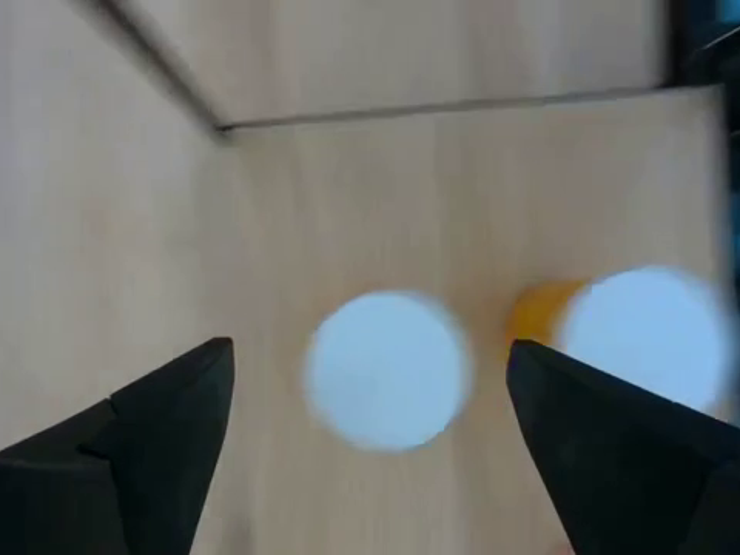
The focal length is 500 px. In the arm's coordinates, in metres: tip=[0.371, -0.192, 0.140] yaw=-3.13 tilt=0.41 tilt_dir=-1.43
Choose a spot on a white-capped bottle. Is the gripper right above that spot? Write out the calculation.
White-capped bottle: at (386, 370)
Spot straight below the gripper: (367, 356)
Error right in the image: about 0.005 m
Error up in the image: about -0.004 m
Image right, in the arm's axes = (cos(yaw), sin(yaw)) = (cos(-3.13), sin(-3.13)) = (-1.000, -0.012)
Image up, in the arm's axes = (-sin(yaw), cos(yaw)) = (0.012, -1.000)
Move = error right * image right + error up * image up = 0.005 * (-1.000, -0.012) + (-0.004) * (0.012, -1.000) = (-0.005, 0.004) m
New position = tip + move = (0.371, -0.192) + (-0.005, 0.004) = (0.366, -0.188) m
Length of the move = sqrt((-0.005)^2 + 0.004^2) = 0.006 m
Lined up (within 0.02 m)? 0.006 < 0.02, so yes
